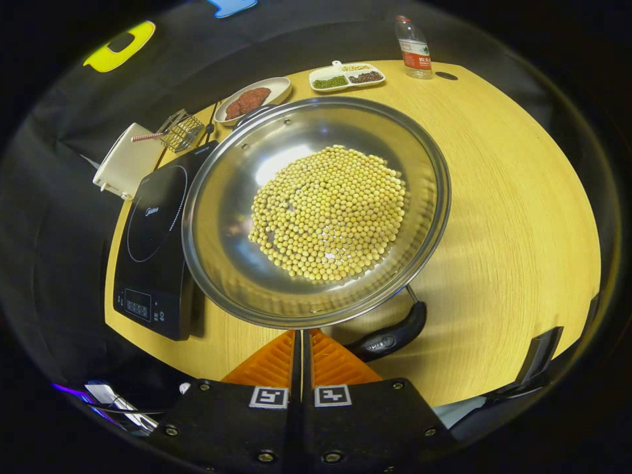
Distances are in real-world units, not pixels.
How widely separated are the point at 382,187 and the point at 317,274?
11.7 cm

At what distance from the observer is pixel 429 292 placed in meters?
0.177

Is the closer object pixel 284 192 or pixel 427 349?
pixel 427 349

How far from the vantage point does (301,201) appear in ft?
0.742

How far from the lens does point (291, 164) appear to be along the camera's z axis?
24.3cm

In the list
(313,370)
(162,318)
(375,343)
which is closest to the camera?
(313,370)

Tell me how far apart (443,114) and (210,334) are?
1.667 ft

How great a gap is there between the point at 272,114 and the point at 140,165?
0.446 meters

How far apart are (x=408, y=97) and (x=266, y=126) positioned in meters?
0.269

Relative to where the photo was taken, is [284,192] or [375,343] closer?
[375,343]

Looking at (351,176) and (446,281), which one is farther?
(351,176)

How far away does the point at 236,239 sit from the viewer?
0.218m

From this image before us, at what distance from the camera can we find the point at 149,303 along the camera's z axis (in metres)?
0.217

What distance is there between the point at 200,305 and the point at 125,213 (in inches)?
19.18

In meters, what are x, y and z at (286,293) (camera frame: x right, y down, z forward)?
(-0.026, 0.058, 0.183)

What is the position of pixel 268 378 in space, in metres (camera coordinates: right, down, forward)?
(-0.021, 0.076, 0.077)

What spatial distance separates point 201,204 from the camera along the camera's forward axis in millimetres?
210

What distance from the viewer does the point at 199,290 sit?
253 mm

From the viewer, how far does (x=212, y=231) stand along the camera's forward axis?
209 millimetres

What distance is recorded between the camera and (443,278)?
17.7 centimetres

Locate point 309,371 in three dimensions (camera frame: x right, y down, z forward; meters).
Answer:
(-0.002, 0.075, 0.085)

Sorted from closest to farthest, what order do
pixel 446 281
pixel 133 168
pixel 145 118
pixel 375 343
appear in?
pixel 375 343, pixel 446 281, pixel 133 168, pixel 145 118

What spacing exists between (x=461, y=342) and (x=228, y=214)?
29.6 centimetres
